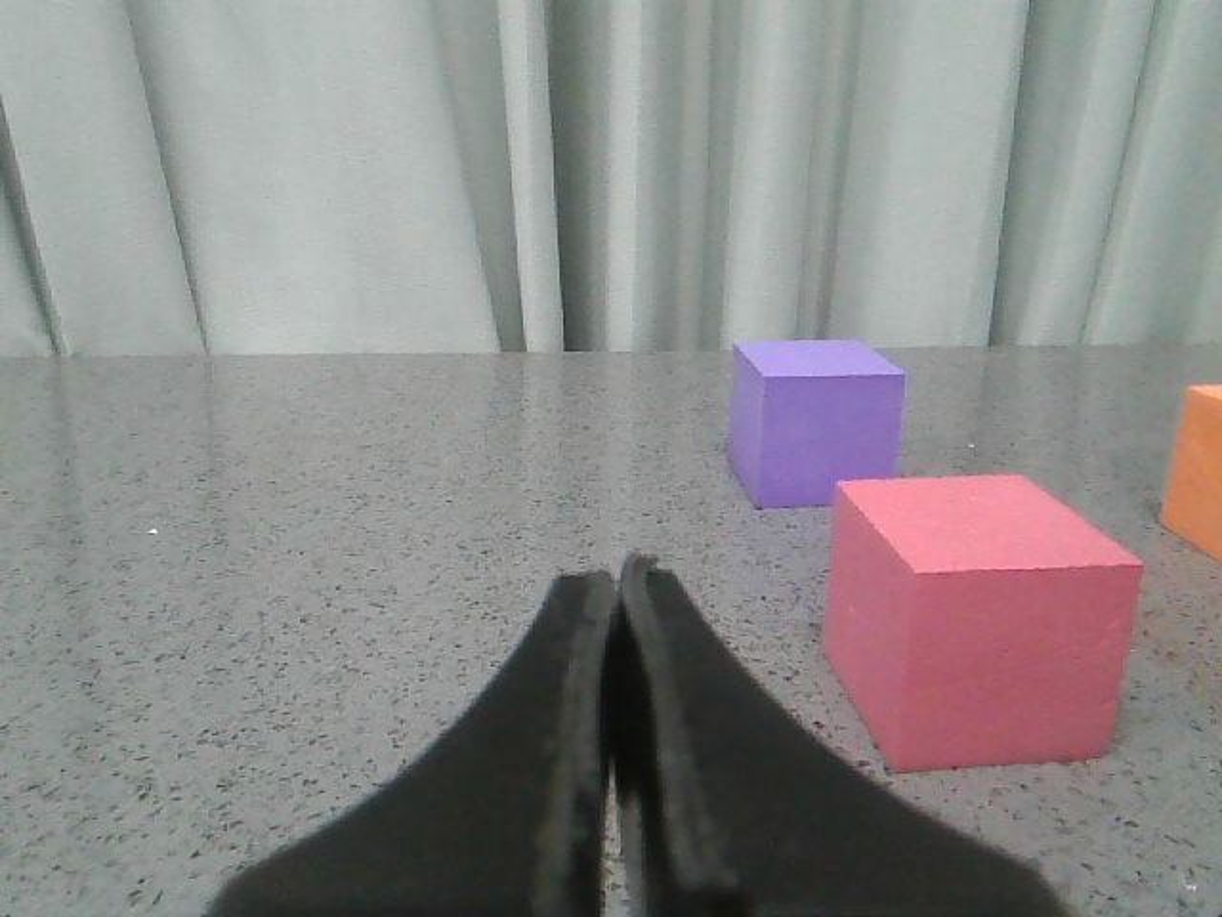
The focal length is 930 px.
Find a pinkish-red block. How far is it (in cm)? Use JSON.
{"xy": [978, 621], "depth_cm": 23.5}
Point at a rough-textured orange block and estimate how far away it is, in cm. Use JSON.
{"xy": [1194, 478], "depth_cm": 37.2}
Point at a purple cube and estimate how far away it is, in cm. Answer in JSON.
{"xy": [816, 405], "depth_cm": 39.1}
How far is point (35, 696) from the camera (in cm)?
27.6
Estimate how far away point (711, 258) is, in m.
0.672
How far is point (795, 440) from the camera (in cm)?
39.6
